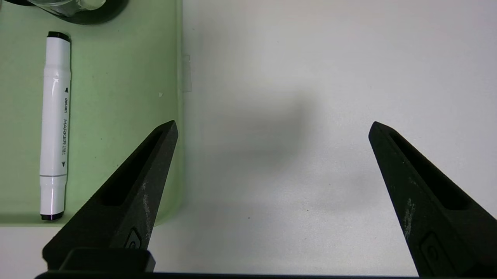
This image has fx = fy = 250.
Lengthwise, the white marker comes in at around 5.9 in.
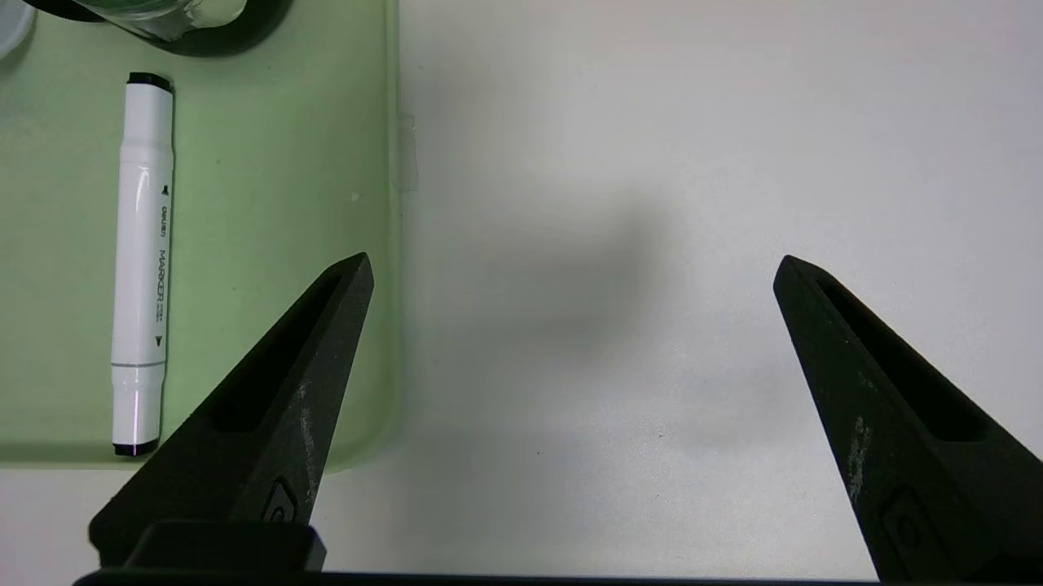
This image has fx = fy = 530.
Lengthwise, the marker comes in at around 6.0 in.
